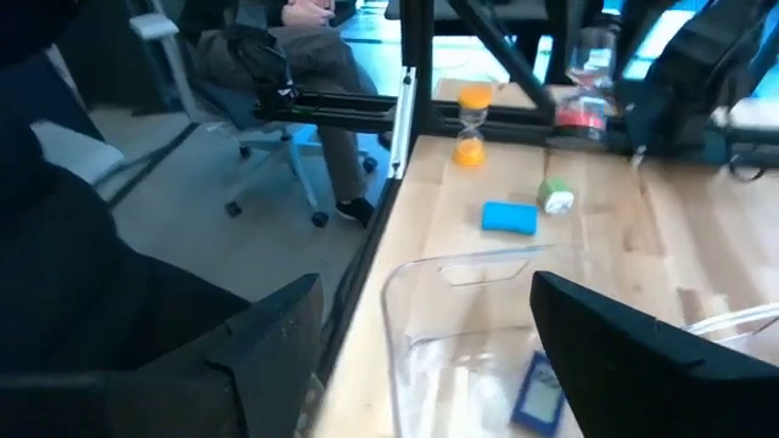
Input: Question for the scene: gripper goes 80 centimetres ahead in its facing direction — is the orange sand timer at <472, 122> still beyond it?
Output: No.
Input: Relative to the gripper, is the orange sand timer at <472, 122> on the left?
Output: No.
